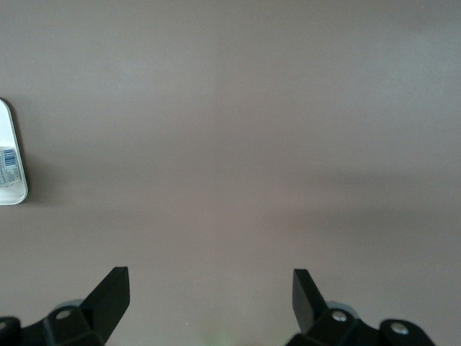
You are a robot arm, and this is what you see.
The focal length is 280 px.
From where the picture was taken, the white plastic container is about 57.6 centimeters away.
